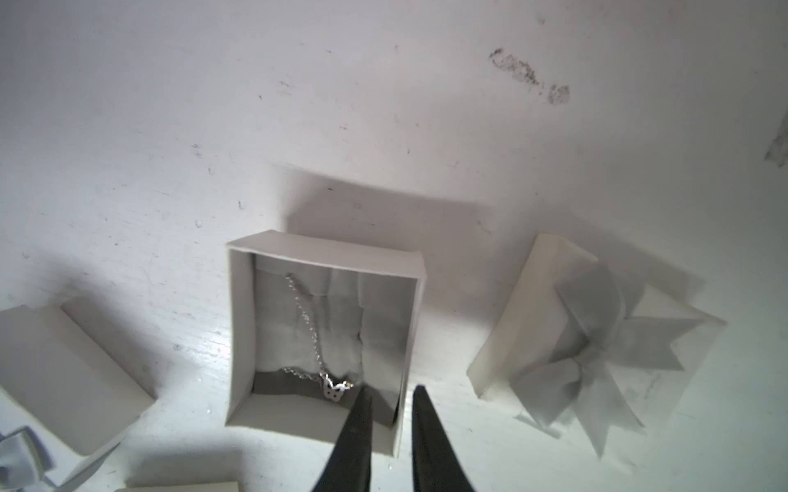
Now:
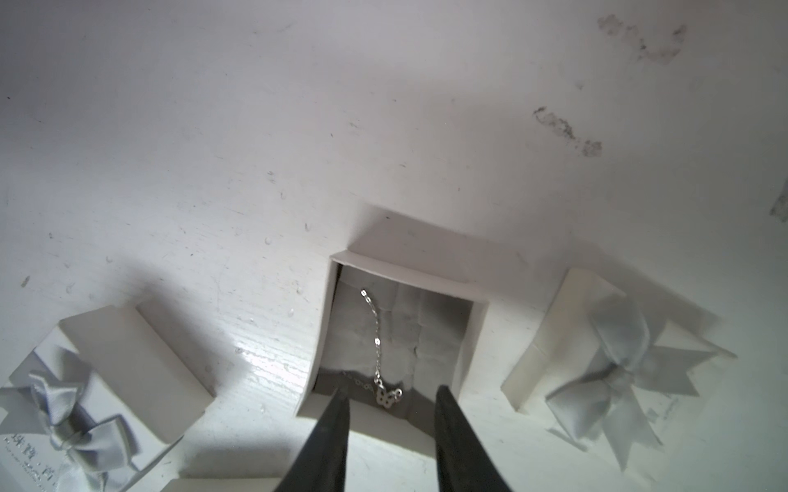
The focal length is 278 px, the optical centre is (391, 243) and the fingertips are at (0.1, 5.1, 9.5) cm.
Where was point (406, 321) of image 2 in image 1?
[344, 305]
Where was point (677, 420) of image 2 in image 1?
[660, 398]
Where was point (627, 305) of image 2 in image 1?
[602, 272]
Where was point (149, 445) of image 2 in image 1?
[64, 458]
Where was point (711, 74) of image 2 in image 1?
out of view
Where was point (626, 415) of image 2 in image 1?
[601, 397]
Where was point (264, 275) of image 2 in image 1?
[197, 263]
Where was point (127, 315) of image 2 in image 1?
[47, 316]
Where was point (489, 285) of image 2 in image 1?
[445, 256]
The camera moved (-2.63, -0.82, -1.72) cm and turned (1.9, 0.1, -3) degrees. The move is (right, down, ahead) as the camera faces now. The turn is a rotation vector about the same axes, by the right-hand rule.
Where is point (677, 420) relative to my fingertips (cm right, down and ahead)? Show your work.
In image 1: (660, 398)
Lens distortion: small
Corrected for the turn = (660, 398) rotated by (-1.9, -0.1, 3) degrees = (656, 424)
Parallax in x = 656 − 677 = -21 px
Pixels from centre = 656 − 391 = 265 px
Depth = (focal length × move right − pixels from centre × move ahead) ÷ parallax = (278 × (-2.63) − 265 × (-1.72)) ÷ (-21) = (-731.14 − (-455.8)) ÷ (-21) = -275.34 ÷ (-21) = 13.1 cm
Right of the camera ≈ 13.5 cm
Down from the camera ≈ 7.9 cm
From the fingertips = (right, down, depth) − fingertips = (13.5, 7.9, 13.1) − (0.1, 5.1, 9.5) = (13.4, 2.8, 3.6) cm
Between the fingers? no
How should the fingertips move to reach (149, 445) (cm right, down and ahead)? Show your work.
In image 1: (64, 458)
Lens distortion: small
Corrected for the turn = (64, 458) rotated by (-1.9, -0.1, 3) degrees = (43, 455)
Parallax in x = 43 − 149 = -106 px
Pixels from centre = 43 − 391 = -348 px
Depth = (focal length × move right − pixels from centre × move ahead) ÷ parallax = (278 × (-2.63) − (-348) × (-1.72)) ÷ (-106) = (-731.14 − 598.56) ÷ (-106) = -1329.7 ÷ (-106) = 12.5 cm
Right of the camera ≈ -11.0 cm
Down from the camera ≈ 8.5 cm
From the fingertips = (right, down, depth) − fingertips = (-11.0, 8.5, 12.5) − (0.1, 5.1, 9.5) = (-11.1, 3.4, 3.0) cm
Between the fingers? no
